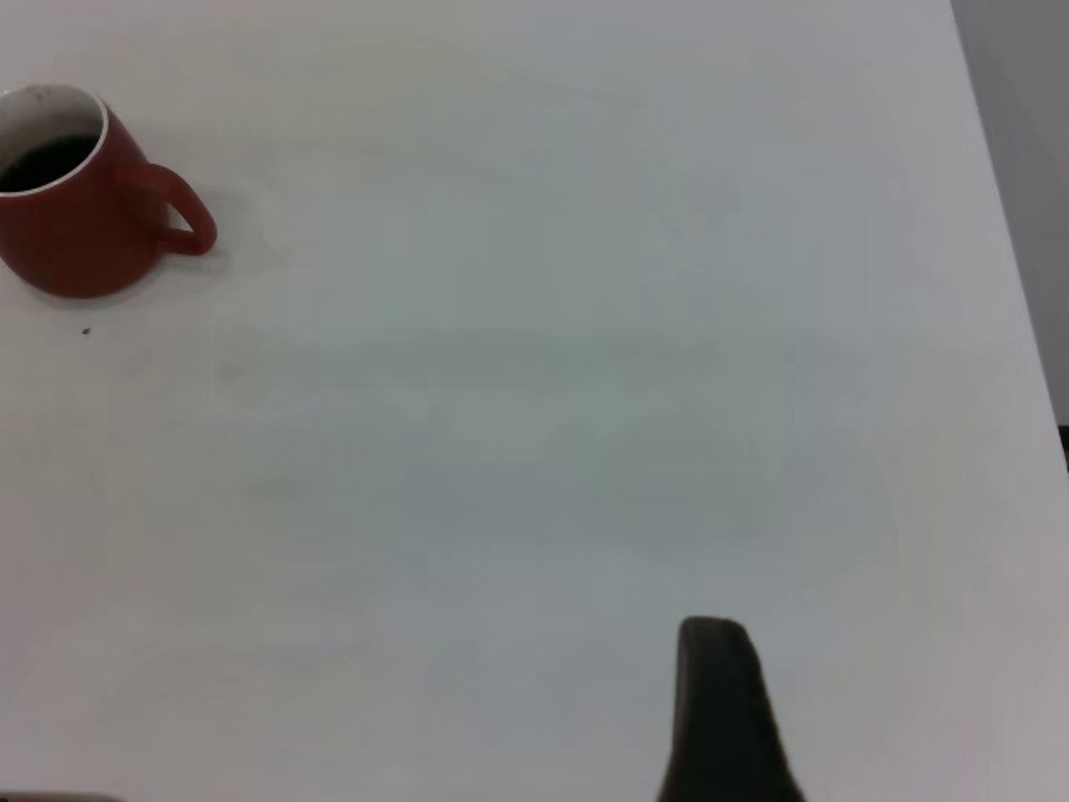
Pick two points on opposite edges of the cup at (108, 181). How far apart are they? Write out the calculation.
Physical size ≈ 10.6 cm
Endpoints: (108, 106), (108, 294)
Size in pixels = 294 - 106 = 188 px
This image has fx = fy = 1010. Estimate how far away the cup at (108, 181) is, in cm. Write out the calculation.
Depth = focal length * physical size / size in pixels = 1010 * 10.6 / 188 = 56.9 cm
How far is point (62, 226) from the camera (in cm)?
52.9
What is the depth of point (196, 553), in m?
0.50
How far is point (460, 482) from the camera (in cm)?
52.2
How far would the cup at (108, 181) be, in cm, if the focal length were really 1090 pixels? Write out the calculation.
Depth = focal length * physical size / size in pixels = 1090 * 10.6 / 188 = 61.5 cm
